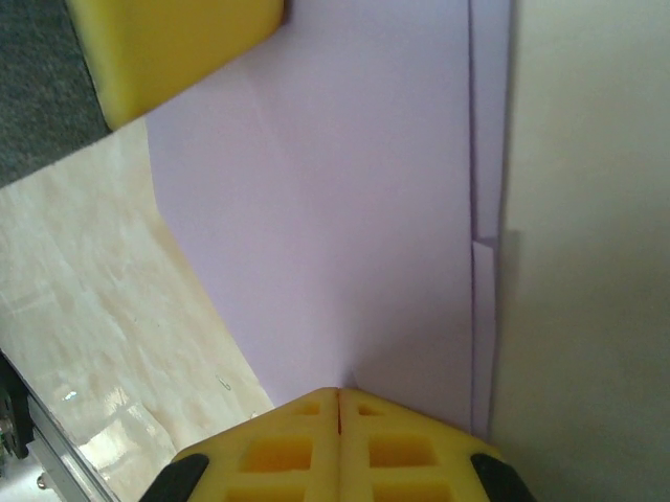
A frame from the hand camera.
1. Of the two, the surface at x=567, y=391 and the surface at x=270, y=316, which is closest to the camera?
the surface at x=567, y=391
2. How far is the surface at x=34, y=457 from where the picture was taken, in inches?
approx. 11.8 inches
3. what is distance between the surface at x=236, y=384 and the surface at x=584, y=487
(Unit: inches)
approx. 3.5 inches
